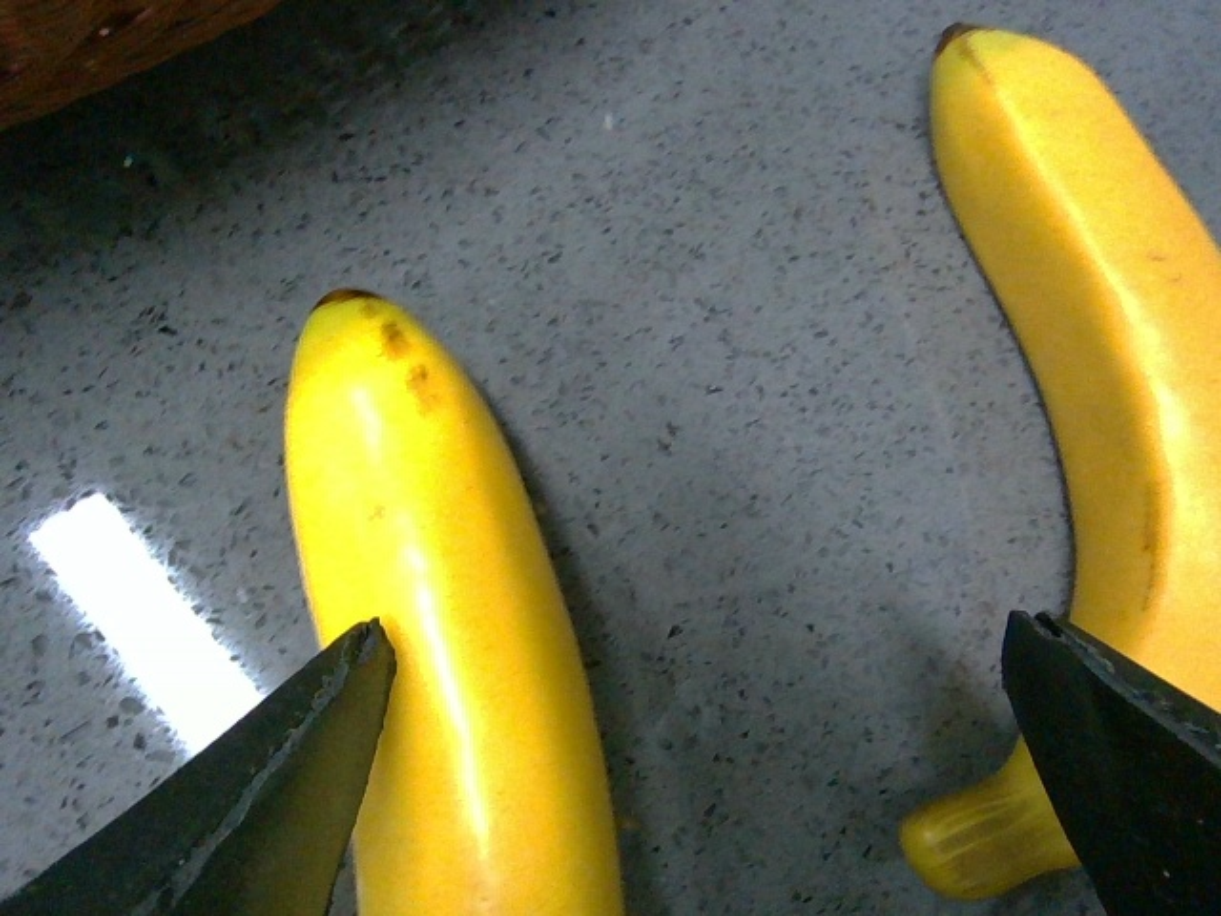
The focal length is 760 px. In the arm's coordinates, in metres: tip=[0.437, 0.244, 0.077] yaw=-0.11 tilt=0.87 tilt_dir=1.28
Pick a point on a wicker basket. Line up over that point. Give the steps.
Wicker basket: pixel (65, 48)
Going straight down, the gripper lands at: (599, 663)
Gap right in the image: about -0.094 m
Gap up in the image: about 0.087 m
Image right, in the arm's axes = (cos(yaw), sin(yaw)) = (cos(-0.11), sin(-0.11)) = (0.994, -0.110)
Image up, in the arm's axes = (-sin(yaw), cos(yaw)) = (0.110, 0.994)
Move = gap right * image right + gap up * image up = -0.094 * (0.994, -0.110) + 0.087 * (0.110, 0.994) = (-0.084, 0.097) m
New position = tip + move = (0.437, 0.244) + (-0.084, 0.097) = (0.353, 0.341) m
Length of the move = sqrt((-0.084)^2 + 0.097^2) = 0.128 m
Lined up to begin with (within 0.02 m)? 0.128 >= 0.02, so no
